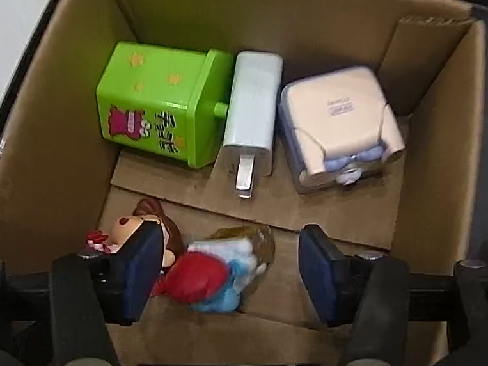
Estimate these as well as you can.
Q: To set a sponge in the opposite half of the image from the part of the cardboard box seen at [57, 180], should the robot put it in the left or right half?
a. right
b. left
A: a. right
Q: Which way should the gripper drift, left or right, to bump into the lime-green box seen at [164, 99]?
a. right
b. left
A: b. left
